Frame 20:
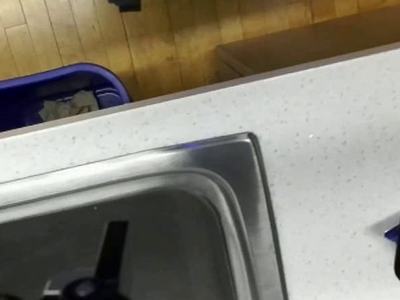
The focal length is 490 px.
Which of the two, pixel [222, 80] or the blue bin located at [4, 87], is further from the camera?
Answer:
Pixel [222, 80].
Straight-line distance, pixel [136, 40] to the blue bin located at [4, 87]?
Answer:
Roughly 52 cm.
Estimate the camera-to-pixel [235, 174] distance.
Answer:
Roughly 46 cm.
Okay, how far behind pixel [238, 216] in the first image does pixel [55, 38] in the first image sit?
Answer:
Roughly 78 cm.
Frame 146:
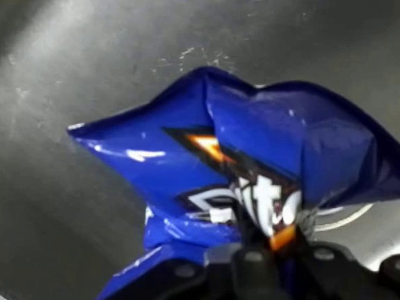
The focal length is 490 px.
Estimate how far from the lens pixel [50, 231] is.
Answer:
Roughly 40 cm.
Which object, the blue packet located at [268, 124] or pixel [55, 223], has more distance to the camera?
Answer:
Pixel [55, 223].
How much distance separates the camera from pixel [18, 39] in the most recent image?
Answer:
Roughly 37 cm.
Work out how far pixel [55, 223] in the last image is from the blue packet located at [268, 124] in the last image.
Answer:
Roughly 31 cm.
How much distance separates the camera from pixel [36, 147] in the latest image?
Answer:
Roughly 40 cm.
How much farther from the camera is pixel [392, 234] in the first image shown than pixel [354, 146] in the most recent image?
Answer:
32 cm.
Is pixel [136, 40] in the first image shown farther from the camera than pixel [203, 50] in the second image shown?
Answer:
Yes.
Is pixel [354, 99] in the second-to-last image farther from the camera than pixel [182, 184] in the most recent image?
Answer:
Yes.
